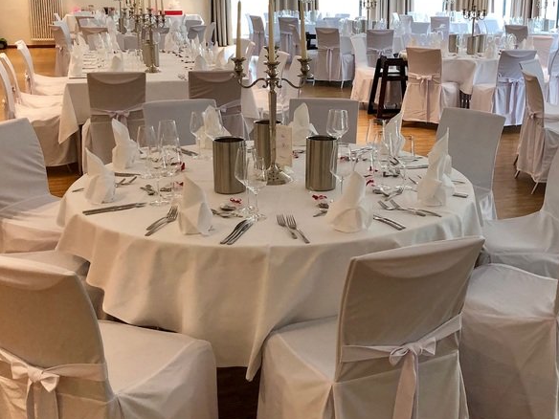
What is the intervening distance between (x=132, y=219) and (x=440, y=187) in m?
1.16

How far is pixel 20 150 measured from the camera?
3837 mm

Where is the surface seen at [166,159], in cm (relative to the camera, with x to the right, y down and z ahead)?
(-47, -21, 313)

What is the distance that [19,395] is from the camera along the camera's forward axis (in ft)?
7.30

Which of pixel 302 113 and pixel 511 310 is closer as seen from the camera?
pixel 511 310

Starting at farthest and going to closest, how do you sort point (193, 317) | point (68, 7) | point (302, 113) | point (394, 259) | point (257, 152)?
point (68, 7), point (302, 113), point (257, 152), point (193, 317), point (394, 259)

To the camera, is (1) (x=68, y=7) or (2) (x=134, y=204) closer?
(2) (x=134, y=204)

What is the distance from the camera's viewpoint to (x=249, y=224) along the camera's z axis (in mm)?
2625

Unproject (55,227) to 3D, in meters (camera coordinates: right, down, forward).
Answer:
(-1.04, 0.08, 3.54)

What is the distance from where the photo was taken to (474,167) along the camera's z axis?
4.00m

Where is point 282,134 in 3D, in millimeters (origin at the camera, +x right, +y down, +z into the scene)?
(15, -319, 3087)

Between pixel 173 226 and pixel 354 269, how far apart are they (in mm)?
904

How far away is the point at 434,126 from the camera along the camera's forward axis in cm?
852

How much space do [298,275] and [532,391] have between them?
0.95 m

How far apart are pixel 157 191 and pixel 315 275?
2.84 feet

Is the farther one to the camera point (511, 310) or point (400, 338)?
point (511, 310)

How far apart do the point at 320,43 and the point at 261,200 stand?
29.5 feet

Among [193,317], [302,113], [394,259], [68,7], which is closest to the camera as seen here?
[394,259]

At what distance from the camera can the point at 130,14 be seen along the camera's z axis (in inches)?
428

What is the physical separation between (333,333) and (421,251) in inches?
23.8

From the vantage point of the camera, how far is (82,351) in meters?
2.06

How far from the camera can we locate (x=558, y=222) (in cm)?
336

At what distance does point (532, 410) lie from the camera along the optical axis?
2.59 m
